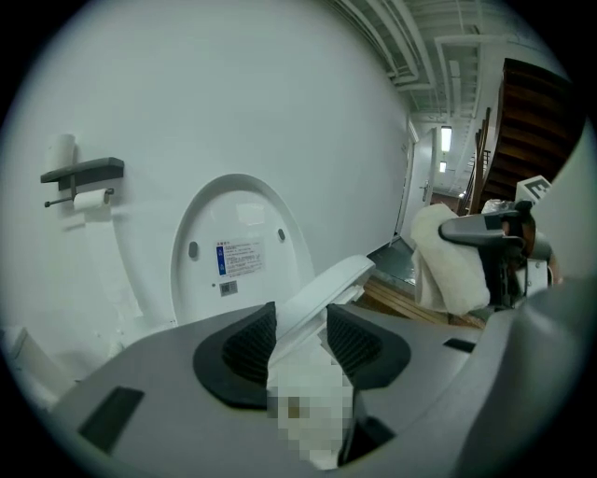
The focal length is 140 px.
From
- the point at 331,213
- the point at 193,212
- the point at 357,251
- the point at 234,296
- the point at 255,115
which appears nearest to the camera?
the point at 193,212

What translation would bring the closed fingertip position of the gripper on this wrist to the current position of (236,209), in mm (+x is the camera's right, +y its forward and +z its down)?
(-184, 256, -132)

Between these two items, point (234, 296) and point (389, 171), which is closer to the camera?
point (234, 296)

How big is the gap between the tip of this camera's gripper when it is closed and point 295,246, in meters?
0.387

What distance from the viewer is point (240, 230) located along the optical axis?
37.8 cm

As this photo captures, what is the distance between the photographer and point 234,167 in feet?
1.458

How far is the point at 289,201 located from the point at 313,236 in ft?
0.896

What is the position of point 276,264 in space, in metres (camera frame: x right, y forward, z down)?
(-0.080, 0.465, 0.091)

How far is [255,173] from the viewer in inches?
19.59

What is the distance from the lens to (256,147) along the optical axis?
1.532 ft

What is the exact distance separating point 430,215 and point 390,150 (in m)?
1.601

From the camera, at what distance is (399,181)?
1586 millimetres

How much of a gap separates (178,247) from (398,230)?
3.308 metres

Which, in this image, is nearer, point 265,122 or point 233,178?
point 233,178

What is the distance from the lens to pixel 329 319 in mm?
90

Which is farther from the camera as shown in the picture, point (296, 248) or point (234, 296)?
point (296, 248)

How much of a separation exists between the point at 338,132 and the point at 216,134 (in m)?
0.659

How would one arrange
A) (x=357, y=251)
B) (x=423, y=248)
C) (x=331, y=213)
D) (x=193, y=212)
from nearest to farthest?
(x=423, y=248)
(x=193, y=212)
(x=331, y=213)
(x=357, y=251)

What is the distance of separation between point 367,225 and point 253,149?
3.718ft

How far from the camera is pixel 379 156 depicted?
1.078 metres

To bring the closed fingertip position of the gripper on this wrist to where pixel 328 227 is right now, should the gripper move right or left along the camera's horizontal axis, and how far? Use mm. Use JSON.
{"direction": "right", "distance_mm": 173}

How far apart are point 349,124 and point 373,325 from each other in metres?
1.064

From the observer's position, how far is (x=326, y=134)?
654 mm

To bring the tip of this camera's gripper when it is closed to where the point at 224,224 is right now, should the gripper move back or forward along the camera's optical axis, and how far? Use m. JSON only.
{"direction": "forward", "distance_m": 0.237}

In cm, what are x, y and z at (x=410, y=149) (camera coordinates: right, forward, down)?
(228.4, 217.7, -182.1)

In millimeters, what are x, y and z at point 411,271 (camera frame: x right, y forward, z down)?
(1347, 1418, 404)

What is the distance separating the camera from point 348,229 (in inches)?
40.83
